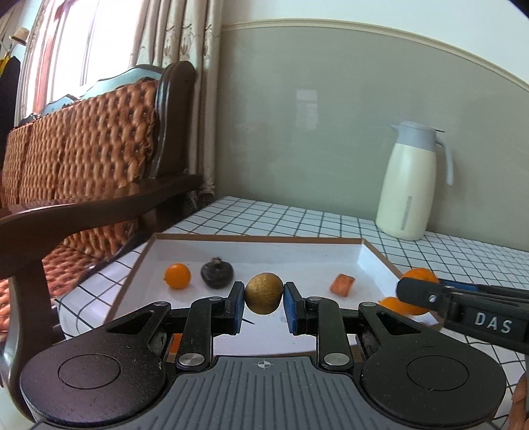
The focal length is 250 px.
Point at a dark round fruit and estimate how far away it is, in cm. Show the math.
Position in the image: (217, 272)
Edge pixels: (205, 282), (230, 264)
Apparent size = sqrt((230 - 205)**2 + (282 - 264)**2) = 31 px
True size ~ 4.0 cm
Distance = focal length * true size / apparent size = 250 * 4.0 / 31 = 32.3 cm
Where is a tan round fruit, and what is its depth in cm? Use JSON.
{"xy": [263, 291], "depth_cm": 13.4}
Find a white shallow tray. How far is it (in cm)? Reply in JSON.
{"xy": [309, 262], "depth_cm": 38.3}
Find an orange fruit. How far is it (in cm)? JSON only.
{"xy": [177, 277], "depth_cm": 28.9}
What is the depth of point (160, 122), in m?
0.559
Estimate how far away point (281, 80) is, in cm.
60.7
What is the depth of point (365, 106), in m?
0.566
